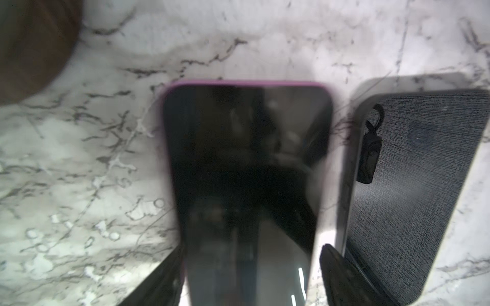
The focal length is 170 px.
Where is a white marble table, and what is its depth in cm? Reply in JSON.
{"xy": [80, 185], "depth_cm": 7.7}
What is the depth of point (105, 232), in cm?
8.6
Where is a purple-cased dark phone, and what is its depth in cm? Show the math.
Position in the image: (247, 159)
Edges: (172, 193), (320, 193)
Apparent size = 320 − 172 = 148 px
Physical size ≈ 7.9 cm
Depth = focal length × physical size ÷ apparent size = 170 × 7.9 ÷ 148 = 9.1 cm
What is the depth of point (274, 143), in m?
0.084
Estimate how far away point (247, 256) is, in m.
0.101
